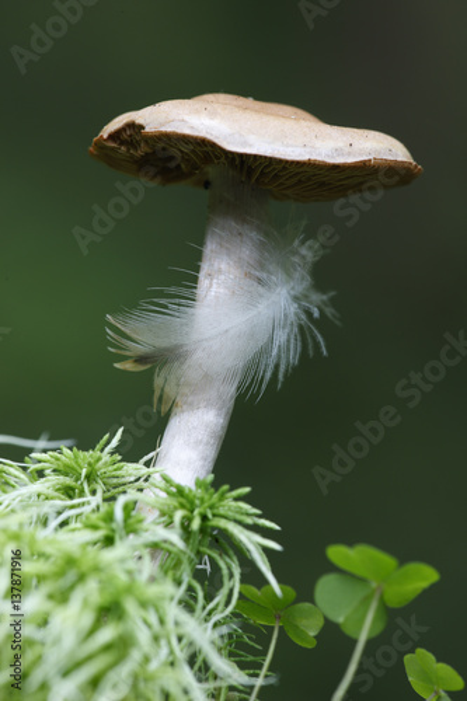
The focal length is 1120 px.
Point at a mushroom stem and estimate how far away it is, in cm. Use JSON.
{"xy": [213, 293], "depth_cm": 23.3}
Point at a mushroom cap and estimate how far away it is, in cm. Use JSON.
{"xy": [253, 147], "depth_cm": 20.5}
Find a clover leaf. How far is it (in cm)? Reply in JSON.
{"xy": [368, 586], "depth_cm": 18.4}
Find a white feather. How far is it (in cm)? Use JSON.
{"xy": [229, 327], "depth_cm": 22.9}
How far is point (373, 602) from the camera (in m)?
0.184
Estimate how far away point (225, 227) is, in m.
0.235
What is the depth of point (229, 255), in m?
0.234
